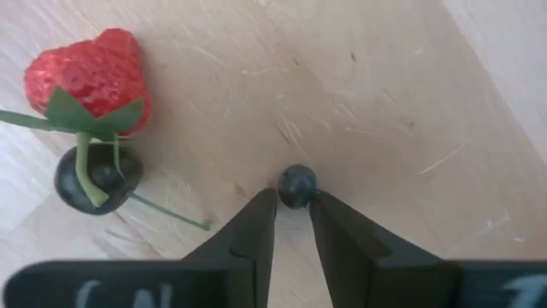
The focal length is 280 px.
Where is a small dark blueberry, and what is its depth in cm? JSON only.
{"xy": [297, 186], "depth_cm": 10.1}
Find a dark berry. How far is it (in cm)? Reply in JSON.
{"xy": [98, 176], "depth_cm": 8.4}
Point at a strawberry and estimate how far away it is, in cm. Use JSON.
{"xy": [90, 72], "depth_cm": 7.7}
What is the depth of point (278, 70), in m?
0.098
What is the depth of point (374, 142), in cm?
10.1
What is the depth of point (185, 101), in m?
0.103
